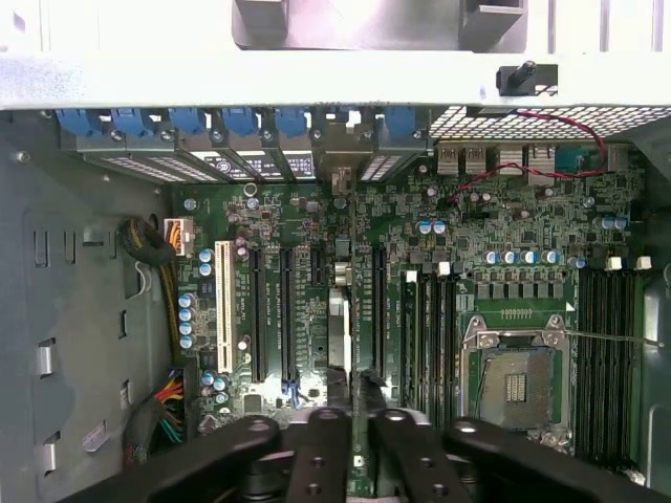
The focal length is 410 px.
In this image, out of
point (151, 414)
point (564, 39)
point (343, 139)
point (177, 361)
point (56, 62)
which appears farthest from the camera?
point (564, 39)

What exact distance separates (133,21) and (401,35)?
0.614ft

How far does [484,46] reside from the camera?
0.290m

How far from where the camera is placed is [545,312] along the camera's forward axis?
0.928 feet

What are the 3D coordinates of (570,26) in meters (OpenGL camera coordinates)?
(0.171, 0.166, -0.295)

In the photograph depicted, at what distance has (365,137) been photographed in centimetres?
16.6

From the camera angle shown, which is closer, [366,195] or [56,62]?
[56,62]

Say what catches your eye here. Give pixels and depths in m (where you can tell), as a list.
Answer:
- gpu [339,314]
- empty processor socket [519,381]: 0.284 m

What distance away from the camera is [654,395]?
0.279 m

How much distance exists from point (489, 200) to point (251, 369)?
0.637 ft

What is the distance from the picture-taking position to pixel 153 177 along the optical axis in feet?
0.781

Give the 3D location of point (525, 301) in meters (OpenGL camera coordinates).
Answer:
(0.131, -0.031, -0.282)

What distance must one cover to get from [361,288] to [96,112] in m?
0.181

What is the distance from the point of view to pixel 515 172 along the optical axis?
0.249 metres

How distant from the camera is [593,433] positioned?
0.939ft

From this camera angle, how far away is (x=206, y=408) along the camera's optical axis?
0.279 meters

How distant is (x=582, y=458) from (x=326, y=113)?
0.293 m

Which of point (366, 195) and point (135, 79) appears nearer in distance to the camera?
point (135, 79)
